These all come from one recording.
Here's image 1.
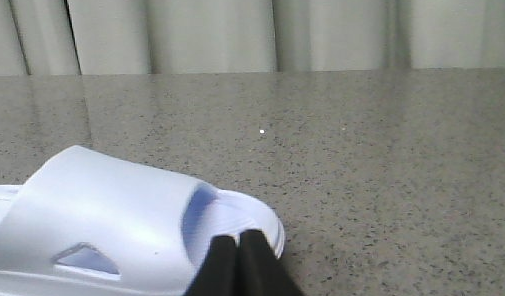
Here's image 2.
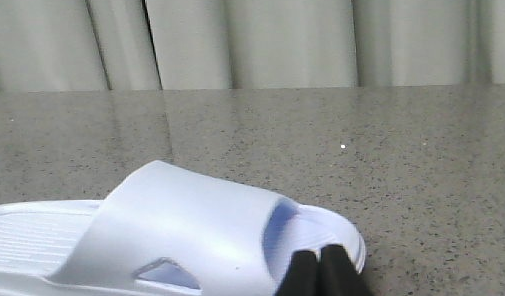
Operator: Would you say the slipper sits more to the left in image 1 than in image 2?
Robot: Yes.
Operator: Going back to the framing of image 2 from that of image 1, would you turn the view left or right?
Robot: Left.
